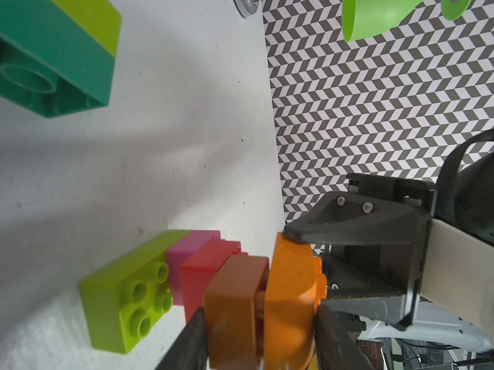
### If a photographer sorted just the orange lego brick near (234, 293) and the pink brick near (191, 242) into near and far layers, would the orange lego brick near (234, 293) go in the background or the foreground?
The foreground

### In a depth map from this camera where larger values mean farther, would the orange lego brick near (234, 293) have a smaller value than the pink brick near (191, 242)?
Yes

